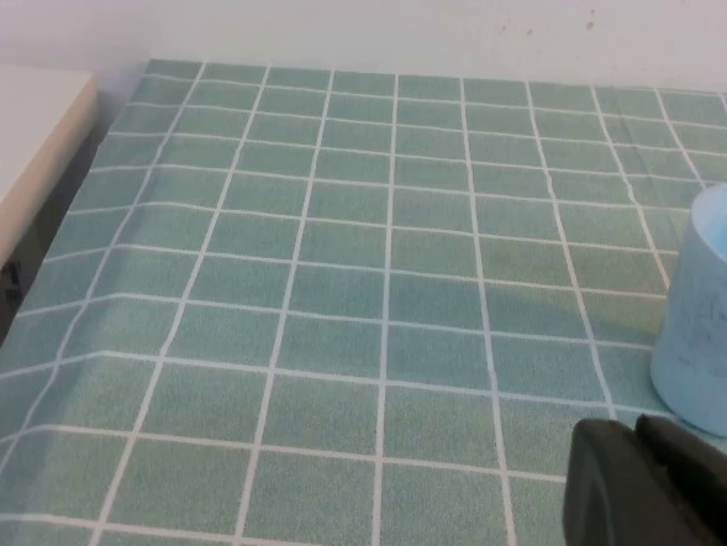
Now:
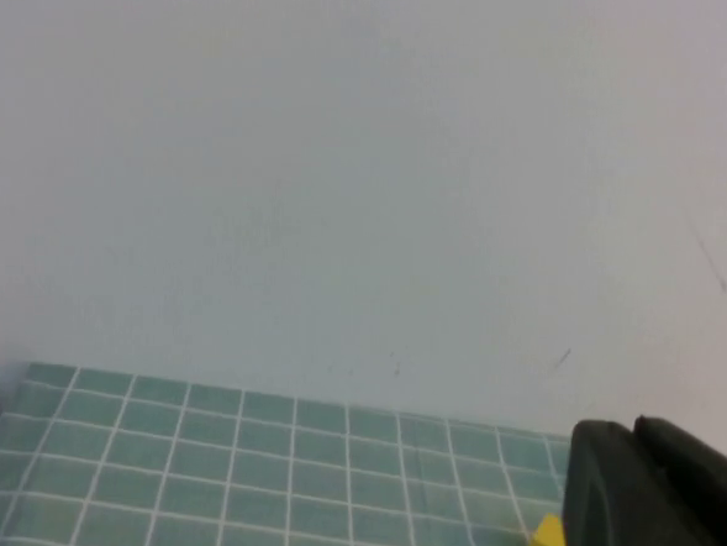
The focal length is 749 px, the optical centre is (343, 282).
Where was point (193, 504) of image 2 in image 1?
[354, 172]
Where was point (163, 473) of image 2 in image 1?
[315, 147]
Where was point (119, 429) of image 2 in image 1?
[258, 111]
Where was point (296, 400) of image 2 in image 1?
[462, 80]
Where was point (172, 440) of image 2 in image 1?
[320, 119]
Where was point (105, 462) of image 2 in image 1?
[247, 139]
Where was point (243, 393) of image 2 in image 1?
[397, 77]
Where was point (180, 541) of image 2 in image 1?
[345, 203]
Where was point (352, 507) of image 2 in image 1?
[549, 170]
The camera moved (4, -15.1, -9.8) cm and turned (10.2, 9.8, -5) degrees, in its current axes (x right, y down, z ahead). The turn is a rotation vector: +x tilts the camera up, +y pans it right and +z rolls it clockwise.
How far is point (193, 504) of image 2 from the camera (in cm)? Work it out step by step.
Match in image 1: (354, 172)
Lens distortion: small
Corrected for the turn = (354, 172) rotated by (-10.2, -9.8, 5) degrees = (229, 302)
Disparity in y = 302 - 504 = -202 px
Pixels from centre = 302 - 282 = 20 px
Depth = (focal length · move down - pixels from centre · move ahead) / disparity = (749 · (-15.1) - 20 · (-9.8)) / (-202) = (-11309.9 - (-196)) / (-202) = -11113.9 / (-202) = 55.0 cm
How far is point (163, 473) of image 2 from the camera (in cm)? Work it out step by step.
Match in image 1: (315, 147)
Lens distortion: small
Corrected for the turn = (315, 147) rotated by (-10.2, -9.8, 5) degrees = (192, 273)
Disparity in y = 273 - 473 = -200 px
Pixels from centre = 273 - 282 = -9 px
Depth = (focal length · move down - pixels from centre · move ahead) / disparity = (749 · (-15.1) - (-9) · (-9.8)) / (-200) = (-11309.9 - 88.2) / (-200) = -11398.1 / (-200) = 57.0 cm
